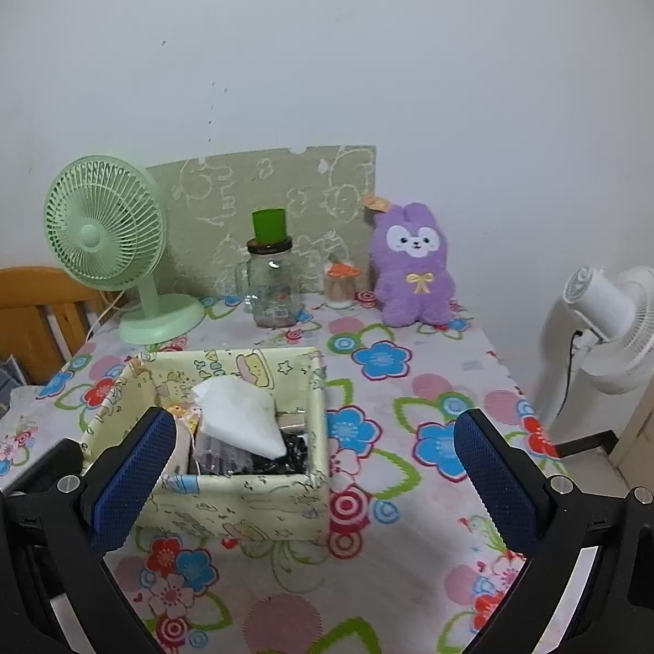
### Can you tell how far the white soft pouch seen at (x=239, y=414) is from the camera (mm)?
265

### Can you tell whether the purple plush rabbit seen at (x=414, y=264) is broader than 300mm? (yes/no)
No.

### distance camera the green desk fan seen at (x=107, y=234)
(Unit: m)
0.400

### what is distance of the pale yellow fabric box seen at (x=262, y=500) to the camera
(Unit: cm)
19.8

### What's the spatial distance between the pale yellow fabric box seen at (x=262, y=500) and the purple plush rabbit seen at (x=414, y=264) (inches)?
16.8

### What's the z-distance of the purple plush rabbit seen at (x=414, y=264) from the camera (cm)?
52.2

